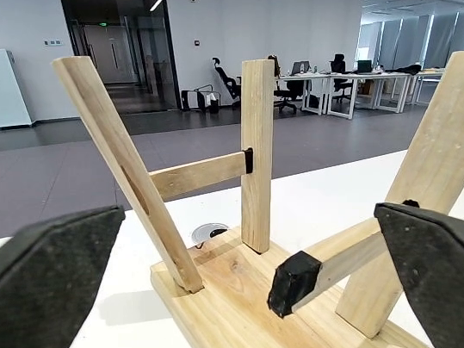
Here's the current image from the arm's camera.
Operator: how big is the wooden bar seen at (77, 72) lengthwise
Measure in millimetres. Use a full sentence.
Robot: Based on the photo, the length of the wooden bar seen at (77, 72) is estimated at 209 mm.
